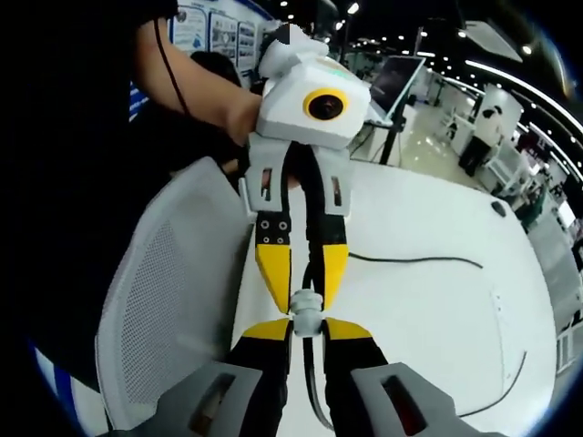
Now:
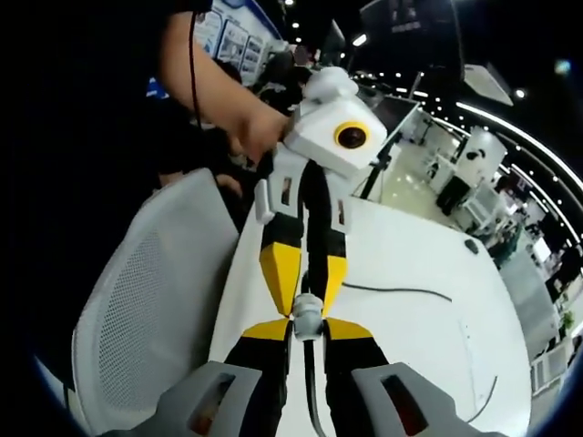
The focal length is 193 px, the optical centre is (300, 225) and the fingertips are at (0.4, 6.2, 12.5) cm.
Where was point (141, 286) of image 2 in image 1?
[158, 284]
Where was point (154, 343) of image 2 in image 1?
[179, 337]
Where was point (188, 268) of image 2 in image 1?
[204, 258]
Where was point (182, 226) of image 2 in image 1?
[192, 219]
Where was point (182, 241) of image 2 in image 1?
[195, 234]
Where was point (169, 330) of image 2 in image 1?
[194, 320]
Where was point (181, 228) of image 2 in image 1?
[192, 221]
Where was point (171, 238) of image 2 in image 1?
[183, 232]
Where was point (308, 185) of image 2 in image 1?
[298, 167]
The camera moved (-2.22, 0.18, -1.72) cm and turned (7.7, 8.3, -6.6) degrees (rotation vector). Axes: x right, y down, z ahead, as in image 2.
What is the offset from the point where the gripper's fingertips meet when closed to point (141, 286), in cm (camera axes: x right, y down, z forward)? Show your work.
Match in image 1: (158, 284)
Lens distortion: too large to triangulate
Depth ≈ 17.4 cm
Right of the camera ≈ -20.1 cm
Down from the camera ≈ 7.7 cm
From the fingertips = (right, down, depth) − fingertips = (-20.1, 7.7, 17.4) − (0.4, 6.2, 12.5) = (-20.5, 1.5, 4.9) cm
Would the fingertips close on that exact spot? no
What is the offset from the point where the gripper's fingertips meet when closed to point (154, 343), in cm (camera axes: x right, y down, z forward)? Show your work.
Match in image 1: (179, 337)
Lens distortion: too large to triangulate
Depth ≈ 16.1 cm
Right of the camera ≈ -19.0 cm
Down from the camera ≈ 15.4 cm
From the fingertips = (right, down, depth) − fingertips = (-19.0, 15.4, 16.1) − (0.4, 6.2, 12.5) = (-19.4, 9.2, 3.6) cm
Would the fingertips close on that exact spot? no
